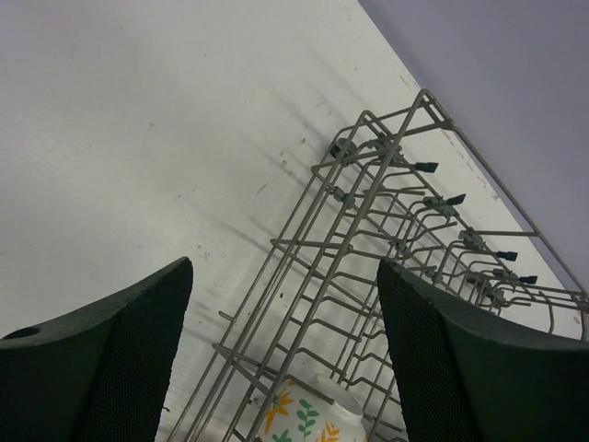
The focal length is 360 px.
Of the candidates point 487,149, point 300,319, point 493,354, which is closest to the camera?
point 493,354

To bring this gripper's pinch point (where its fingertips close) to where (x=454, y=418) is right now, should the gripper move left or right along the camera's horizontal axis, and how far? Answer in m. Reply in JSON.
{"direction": "right", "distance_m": 0.040}

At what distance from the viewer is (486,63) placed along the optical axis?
1.408ft

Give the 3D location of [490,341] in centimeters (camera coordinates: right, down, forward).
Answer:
(3.5, 2.1, 6.9)

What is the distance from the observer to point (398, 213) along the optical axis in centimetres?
47.5

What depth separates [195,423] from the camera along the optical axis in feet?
1.135

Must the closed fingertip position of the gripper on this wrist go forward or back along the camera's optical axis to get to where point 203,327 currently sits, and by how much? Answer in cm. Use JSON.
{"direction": "forward", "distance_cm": 21.2}

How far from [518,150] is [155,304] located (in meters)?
0.532

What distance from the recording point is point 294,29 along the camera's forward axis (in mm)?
424

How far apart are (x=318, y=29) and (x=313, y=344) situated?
14.66 inches

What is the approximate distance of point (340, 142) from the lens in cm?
42.7

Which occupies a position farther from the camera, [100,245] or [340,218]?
[340,218]

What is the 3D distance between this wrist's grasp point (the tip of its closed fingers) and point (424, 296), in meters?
0.058

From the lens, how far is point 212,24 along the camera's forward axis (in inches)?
14.74

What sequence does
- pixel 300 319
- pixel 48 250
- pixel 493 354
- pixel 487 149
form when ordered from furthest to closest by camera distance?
pixel 487 149 > pixel 300 319 > pixel 48 250 > pixel 493 354

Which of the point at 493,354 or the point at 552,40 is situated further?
the point at 552,40

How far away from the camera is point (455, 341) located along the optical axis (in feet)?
0.270

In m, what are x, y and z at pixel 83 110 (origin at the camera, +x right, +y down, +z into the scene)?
(-0.192, -0.103, 0.316)

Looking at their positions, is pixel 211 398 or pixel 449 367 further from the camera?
pixel 211 398

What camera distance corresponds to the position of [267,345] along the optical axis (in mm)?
384

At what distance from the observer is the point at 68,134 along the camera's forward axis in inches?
12.21

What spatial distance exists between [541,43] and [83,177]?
1.525 feet

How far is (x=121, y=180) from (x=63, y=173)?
0.045 meters

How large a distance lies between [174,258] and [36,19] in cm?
23.0

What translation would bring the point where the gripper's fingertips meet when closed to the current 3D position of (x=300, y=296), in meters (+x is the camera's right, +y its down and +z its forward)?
(0.005, 0.048, 0.246)

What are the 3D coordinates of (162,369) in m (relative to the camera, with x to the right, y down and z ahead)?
(-0.045, 0.045, 0.117)

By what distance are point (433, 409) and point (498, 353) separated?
0.034 meters
